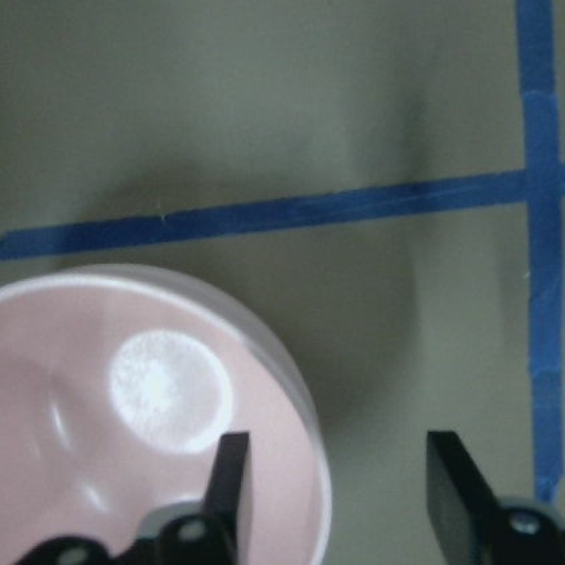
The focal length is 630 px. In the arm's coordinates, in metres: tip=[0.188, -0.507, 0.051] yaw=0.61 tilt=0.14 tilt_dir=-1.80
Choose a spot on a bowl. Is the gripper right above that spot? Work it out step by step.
Bowl: pixel (61, 416)
Going straight down, the gripper lands at: (344, 387)
Error right in the image ≈ -0.095 m
Error up in the image ≈ -0.009 m
Image right, in the arm's axes = (cos(yaw), sin(yaw)) = (cos(0.61), sin(0.61)) = (0.820, 0.573)
Image up, in the arm's axes = (-sin(yaw), cos(yaw)) = (-0.573, 0.820)
Move = error right · image right + error up · image up = -0.095 · (0.820, 0.573) + (-0.009) · (-0.573, 0.820) = (-0.073, -0.062) m
Goal = tip + move = (0.188, -0.507) + (-0.073, -0.062) = (0.115, -0.569) m
Distance to move = √((-0.073)² + (-0.062)²) = 0.096 m
Lined up (within 0.02 m)? 0.096 ≥ 0.02, so no
